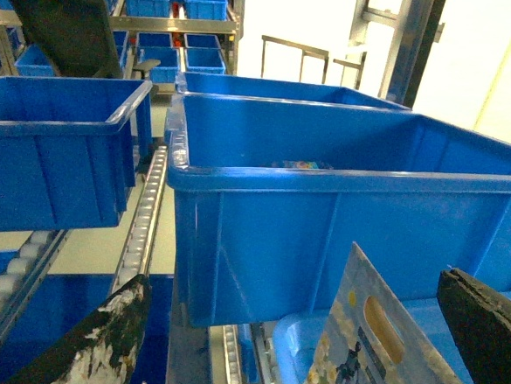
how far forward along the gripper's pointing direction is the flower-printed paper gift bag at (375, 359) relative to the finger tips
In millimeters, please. It's 67 millimeters.
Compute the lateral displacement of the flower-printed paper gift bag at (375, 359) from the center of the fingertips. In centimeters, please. From here, 6.0 centimeters to the right.
